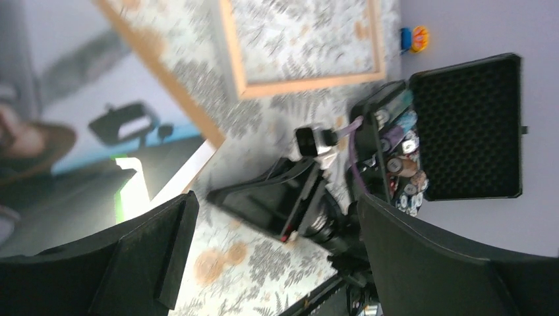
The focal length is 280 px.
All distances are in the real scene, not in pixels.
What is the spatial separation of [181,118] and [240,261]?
0.189 meters

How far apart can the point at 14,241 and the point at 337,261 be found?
341 mm

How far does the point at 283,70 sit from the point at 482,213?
2.244ft

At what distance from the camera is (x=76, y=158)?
0.715 feet

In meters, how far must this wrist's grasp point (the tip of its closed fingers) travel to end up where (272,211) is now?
0.158

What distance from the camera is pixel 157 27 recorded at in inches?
10.58

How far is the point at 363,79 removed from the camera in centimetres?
55.7

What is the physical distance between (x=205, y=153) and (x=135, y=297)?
227mm

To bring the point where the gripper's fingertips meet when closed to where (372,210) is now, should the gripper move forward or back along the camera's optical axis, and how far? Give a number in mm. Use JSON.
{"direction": "back", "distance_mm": 24}

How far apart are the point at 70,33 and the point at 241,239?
264 mm

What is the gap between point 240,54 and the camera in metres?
0.347

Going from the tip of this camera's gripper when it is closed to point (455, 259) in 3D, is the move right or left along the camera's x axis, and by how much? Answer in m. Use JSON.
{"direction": "right", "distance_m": 0.043}

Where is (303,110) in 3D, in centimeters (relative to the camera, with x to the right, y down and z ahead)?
(3.5, -7.8, 44.4)

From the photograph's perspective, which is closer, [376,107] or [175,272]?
[175,272]

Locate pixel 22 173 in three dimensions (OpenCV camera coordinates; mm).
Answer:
(-180, 9, 196)

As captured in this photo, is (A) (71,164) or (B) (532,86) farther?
(B) (532,86)

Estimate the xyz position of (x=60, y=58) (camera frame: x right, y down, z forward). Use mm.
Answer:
(-165, -77, 210)

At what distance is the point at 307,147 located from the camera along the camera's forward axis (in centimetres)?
36.4

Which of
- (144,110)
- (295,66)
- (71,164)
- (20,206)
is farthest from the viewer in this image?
(295,66)

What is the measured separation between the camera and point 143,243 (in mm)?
91

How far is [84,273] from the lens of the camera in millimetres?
64

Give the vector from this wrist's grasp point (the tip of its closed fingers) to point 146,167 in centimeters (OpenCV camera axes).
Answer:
(-12.1, -1.3, 10.9)

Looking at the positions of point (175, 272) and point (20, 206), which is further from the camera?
point (20, 206)

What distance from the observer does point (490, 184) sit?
2.210ft

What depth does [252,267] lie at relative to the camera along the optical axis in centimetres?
36.8

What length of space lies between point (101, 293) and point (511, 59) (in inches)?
29.46

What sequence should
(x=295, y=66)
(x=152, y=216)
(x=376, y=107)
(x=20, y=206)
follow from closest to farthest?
(x=152, y=216) < (x=20, y=206) < (x=295, y=66) < (x=376, y=107)
